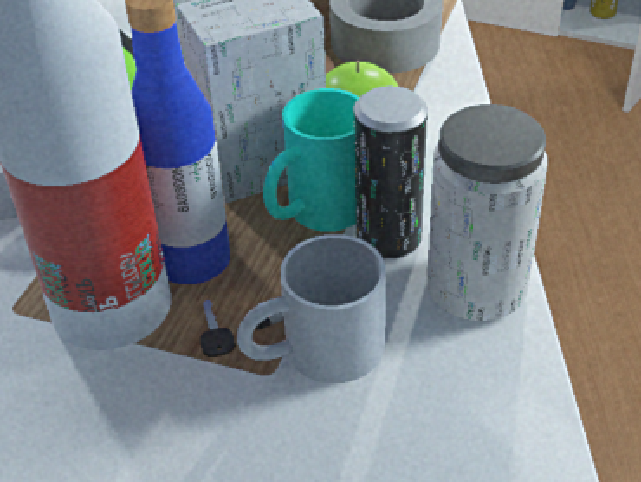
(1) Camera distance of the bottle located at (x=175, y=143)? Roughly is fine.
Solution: Depth: 70 cm.
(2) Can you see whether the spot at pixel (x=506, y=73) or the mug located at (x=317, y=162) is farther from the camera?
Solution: The spot at pixel (x=506, y=73) sits farther back.
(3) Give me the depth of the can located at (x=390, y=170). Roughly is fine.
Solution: Its depth is about 74 cm.
